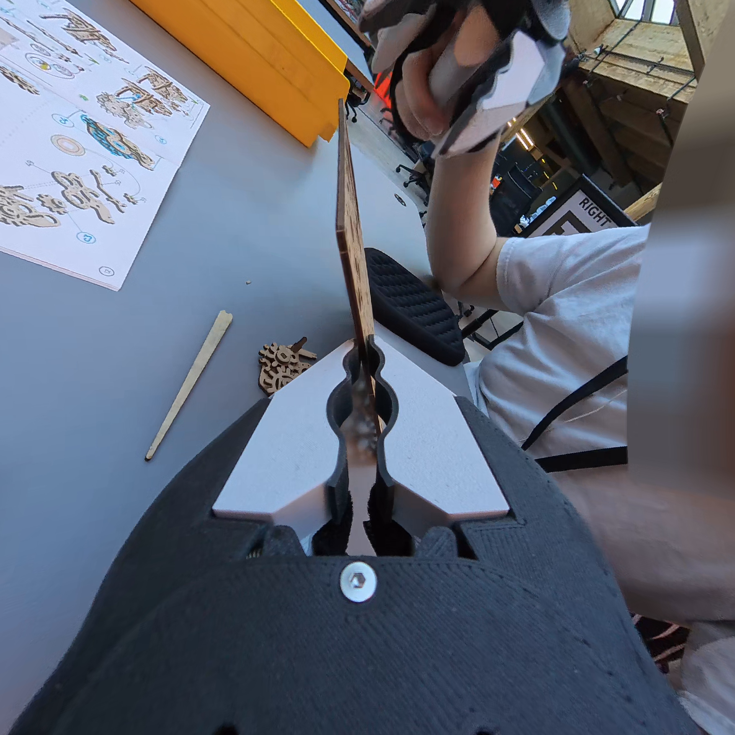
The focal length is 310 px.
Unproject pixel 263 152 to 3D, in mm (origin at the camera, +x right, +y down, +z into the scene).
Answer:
(-125, -259, 372)

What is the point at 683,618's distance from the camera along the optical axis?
25.5cm

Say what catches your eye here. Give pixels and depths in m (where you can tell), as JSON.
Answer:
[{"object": "wooden stick", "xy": [191, 381], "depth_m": 0.167}, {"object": "instruction sheet", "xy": [79, 139], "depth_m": 0.203}, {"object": "small gear assembly", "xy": [284, 368], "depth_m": 0.206}, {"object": "thin laser-cut wooden parts sheet", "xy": [350, 222]}]

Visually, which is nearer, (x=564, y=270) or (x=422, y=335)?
(x=422, y=335)

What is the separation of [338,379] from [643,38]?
8069 mm

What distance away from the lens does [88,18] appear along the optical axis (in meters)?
0.28

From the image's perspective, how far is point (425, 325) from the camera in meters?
0.37

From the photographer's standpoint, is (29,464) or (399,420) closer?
(399,420)

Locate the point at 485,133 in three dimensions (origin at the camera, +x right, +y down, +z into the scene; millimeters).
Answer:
(61, -120, 158)

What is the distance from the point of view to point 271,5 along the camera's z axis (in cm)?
35.1

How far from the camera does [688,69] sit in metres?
4.10

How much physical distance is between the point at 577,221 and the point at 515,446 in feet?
3.23

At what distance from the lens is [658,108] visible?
4620 mm

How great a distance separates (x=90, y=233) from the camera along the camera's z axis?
177mm

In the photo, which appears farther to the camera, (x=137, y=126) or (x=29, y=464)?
(x=137, y=126)

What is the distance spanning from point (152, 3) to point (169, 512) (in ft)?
1.86

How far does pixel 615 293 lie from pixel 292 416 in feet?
1.31

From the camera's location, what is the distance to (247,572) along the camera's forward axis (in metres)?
0.05
